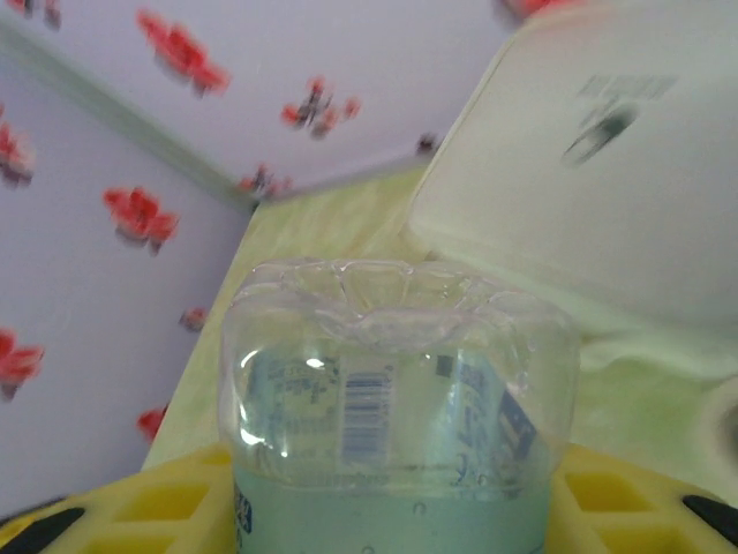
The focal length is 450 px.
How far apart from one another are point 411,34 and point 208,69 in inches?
10.88

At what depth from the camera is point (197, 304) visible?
0.77 m

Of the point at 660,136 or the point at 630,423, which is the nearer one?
the point at 660,136

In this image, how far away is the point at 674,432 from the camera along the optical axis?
0.840 feet

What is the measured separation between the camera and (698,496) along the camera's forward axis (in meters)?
0.06

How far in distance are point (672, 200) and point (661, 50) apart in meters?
0.11

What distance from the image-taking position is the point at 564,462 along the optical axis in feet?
0.24

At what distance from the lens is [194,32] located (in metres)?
0.50

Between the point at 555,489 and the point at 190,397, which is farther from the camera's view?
the point at 190,397

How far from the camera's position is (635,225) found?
9.08 inches

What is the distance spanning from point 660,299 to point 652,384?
0.322 ft

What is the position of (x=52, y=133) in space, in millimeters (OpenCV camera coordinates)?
(-454, -205, 631)

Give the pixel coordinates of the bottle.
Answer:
[398,382]

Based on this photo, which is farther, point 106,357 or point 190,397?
point 106,357

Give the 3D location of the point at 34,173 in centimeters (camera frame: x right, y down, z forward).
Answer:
(-46.8, -14.4, 61.5)

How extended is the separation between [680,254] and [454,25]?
29.7 cm

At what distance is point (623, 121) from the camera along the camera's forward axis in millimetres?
266

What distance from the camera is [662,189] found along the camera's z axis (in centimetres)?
23.1
